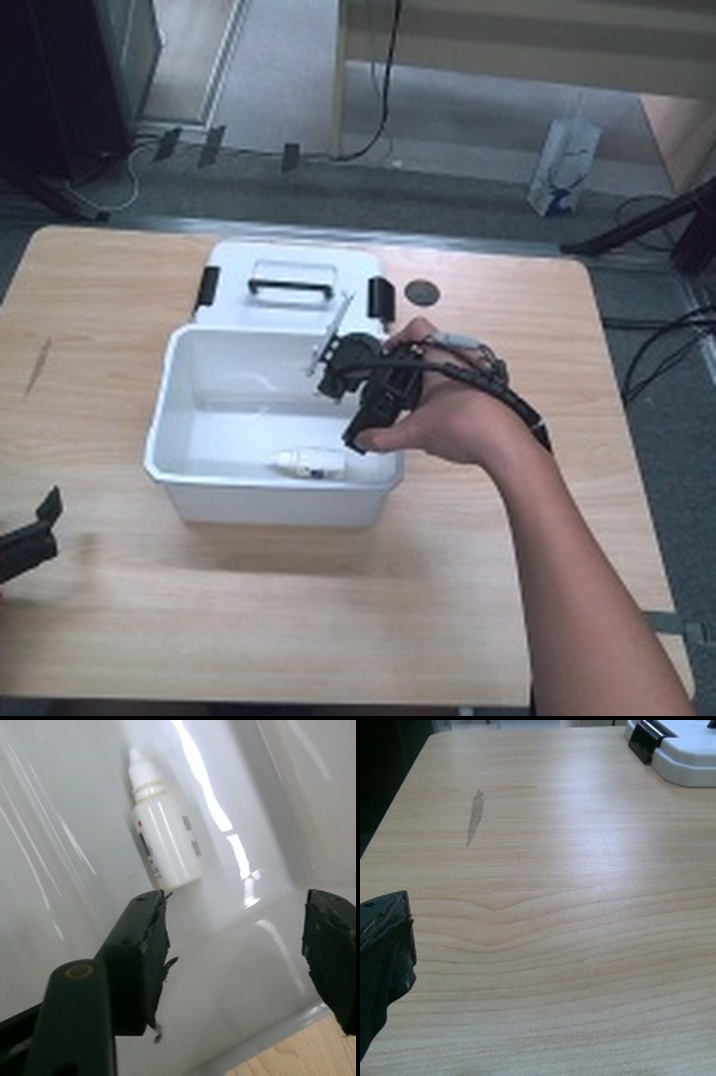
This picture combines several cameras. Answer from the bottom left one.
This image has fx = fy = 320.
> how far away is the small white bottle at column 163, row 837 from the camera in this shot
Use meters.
I'd estimate 0.182 meters.
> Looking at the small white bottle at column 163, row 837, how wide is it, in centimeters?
I'd put it at 3.2 centimeters.
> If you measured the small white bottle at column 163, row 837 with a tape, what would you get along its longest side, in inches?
I'd put the small white bottle at column 163, row 837 at 3.4 inches.
